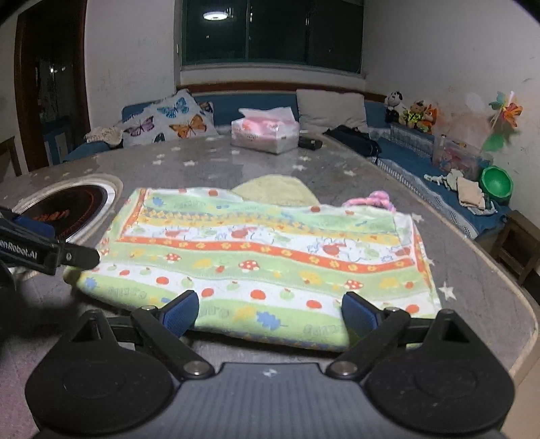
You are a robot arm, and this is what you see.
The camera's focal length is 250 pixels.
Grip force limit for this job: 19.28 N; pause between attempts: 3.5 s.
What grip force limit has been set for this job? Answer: The grip force limit is 19.28 N.
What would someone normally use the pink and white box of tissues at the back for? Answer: Wiping noses or small spills
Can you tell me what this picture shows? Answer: A black gripper is in front of a patterned cloth in pale green, white and orange lying on a dark grey surface, with a bench, cushions and a window in the room behind.
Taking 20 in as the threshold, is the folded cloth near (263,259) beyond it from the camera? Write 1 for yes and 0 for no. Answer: 0
